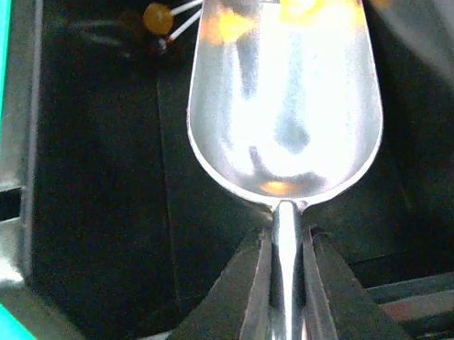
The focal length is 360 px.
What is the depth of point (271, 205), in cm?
9.5
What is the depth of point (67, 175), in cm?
9.4
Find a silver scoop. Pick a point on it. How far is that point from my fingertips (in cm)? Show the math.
Where the fingertips would meet: at (285, 249), depth ≈ 9.5 cm
Silver scoop: at (286, 117), depth ≈ 11.7 cm
Forward = object depth - fingertip depth = 11.7 - 9.5 = 2.2 cm
Right of the fingertips ≈ 0.1 cm
Down from the fingertips ≈ -3.5 cm
Total distance = sqrt(forward^2 + right^2 + down^2) = sqrt(2.2^2 + 0.1^2 + (-3.5)^2) = 4.1 cm
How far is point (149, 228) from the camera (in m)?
0.135
